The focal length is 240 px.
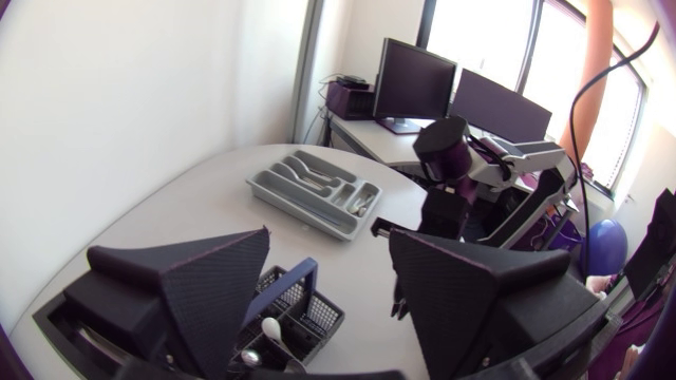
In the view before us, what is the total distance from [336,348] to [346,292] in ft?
0.46

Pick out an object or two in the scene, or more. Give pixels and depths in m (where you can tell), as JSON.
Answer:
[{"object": "table", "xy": [201, 215], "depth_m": 0.600}, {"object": "white spoon", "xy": [273, 329], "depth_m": 0.280}, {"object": "organizer", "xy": [316, 192]}, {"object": "grey basket", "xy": [306, 316], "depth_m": 0.399}, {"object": "blue handle", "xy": [290, 284], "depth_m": 0.262}]

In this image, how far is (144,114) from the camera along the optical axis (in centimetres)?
52.9

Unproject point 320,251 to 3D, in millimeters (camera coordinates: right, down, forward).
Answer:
(-19, 200, 577)

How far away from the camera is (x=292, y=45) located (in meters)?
1.17

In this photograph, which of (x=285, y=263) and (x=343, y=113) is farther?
(x=343, y=113)

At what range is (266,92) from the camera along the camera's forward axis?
3.713 feet

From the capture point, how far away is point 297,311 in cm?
35.6

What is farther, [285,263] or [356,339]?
[285,263]

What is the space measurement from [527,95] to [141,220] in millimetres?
2983

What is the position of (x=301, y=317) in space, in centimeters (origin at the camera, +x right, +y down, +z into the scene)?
(-5.0, 27.6, 39.4)

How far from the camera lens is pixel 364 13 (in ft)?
5.99

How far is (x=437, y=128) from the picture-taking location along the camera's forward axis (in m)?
0.26

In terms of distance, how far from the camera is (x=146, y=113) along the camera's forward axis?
0.54 metres

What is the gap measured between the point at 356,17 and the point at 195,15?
68.92 inches

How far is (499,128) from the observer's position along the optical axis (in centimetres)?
145.9

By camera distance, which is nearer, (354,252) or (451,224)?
(451,224)

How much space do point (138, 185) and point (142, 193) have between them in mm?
35
